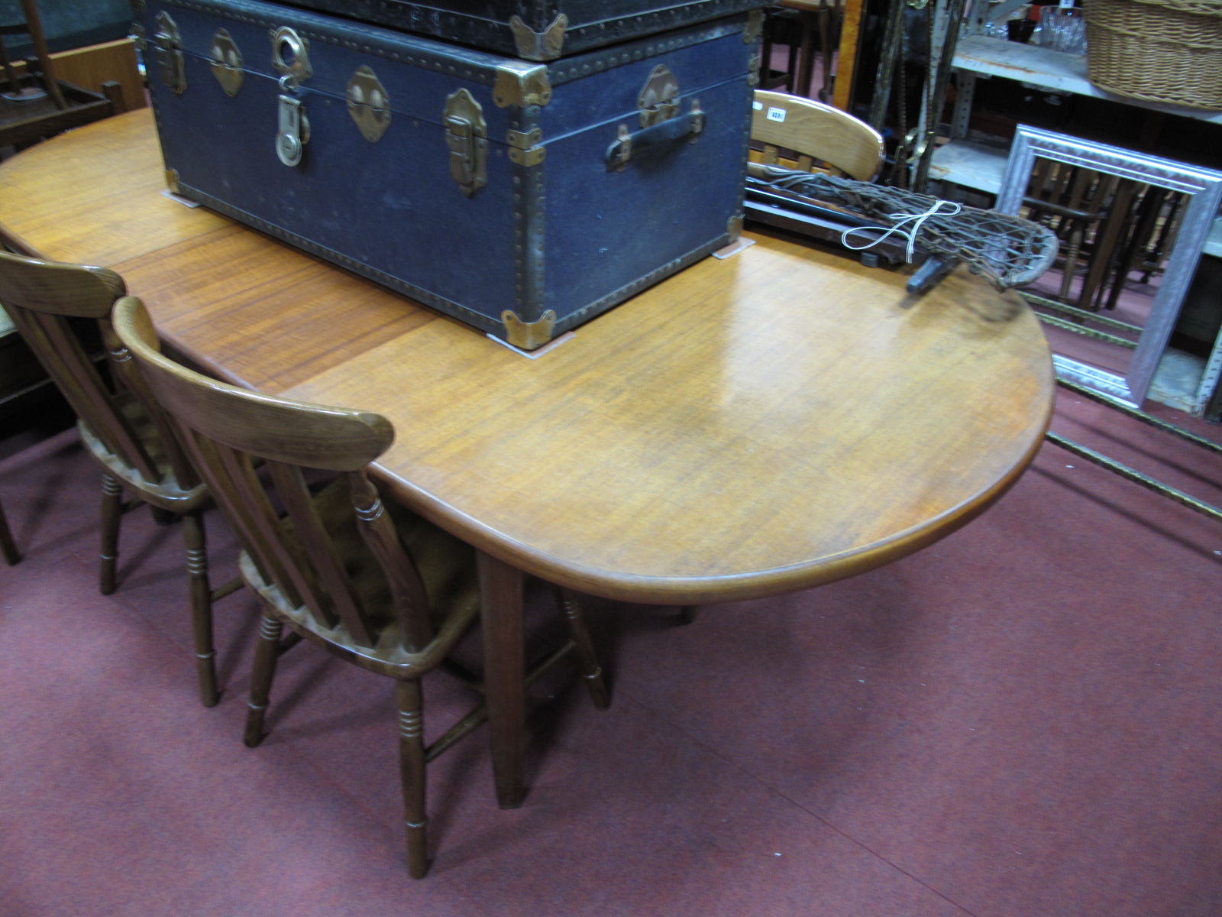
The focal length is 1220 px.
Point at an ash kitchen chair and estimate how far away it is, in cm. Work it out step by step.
Position in the image: (335, 552)
Endpoints: (130, 297), (476, 723)
Span in pixels = sqrt((476 - 130)**2 + (723 - 297)**2) = 549 px
Physical span ~ 56.3 cm
Depth = focal length * physical span / span in pixels = 1220 * 56.3 / 549 = 125.1 cm
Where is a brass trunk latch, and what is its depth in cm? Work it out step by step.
Position in the image: (291, 83)
Endpoints: (286, 26), (292, 165)
Span in pixels = sqrt((292 - 286)**2 + (165 - 26)**2) = 139 px
Physical span ~ 15.9 cm
Depth = focal length * physical span / span in pixels = 1220 * 15.9 / 139 = 139.6 cm
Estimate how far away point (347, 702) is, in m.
1.61
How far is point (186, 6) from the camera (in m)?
1.49
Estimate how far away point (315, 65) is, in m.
1.37
